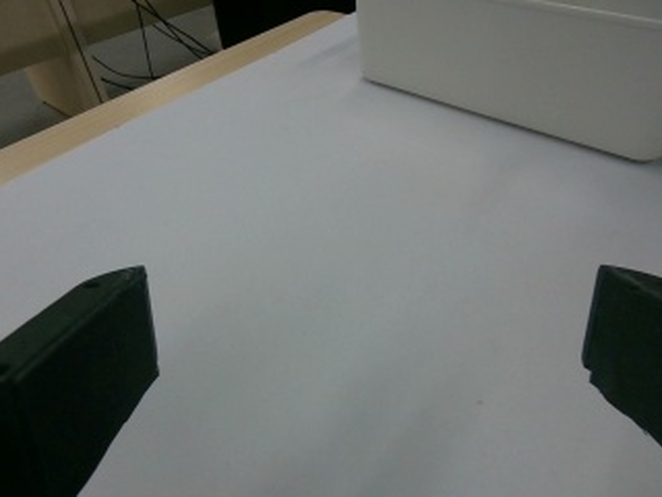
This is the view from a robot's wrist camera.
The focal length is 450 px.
> What's the camera depth reading for pixel 491,351?
roughly 22.0 centimeters
> is the white bin at 557,71 closer than 50 centimeters to the camera
(yes/no)
yes
> Distance of pixel 296,168 from the lens?
roughly 33.6 centimeters
> Report the depth value at pixel 38,23.
roughly 139.3 centimeters
> Which is the more distant of pixel 456,94 and pixel 181,193?
pixel 456,94
> Could you work out the distance between pixel 274,119 and the white bin at 557,71?
roughly 22.4 centimeters
> Does pixel 507,83 lie farther from the camera than pixel 274,119? (yes/no)
no
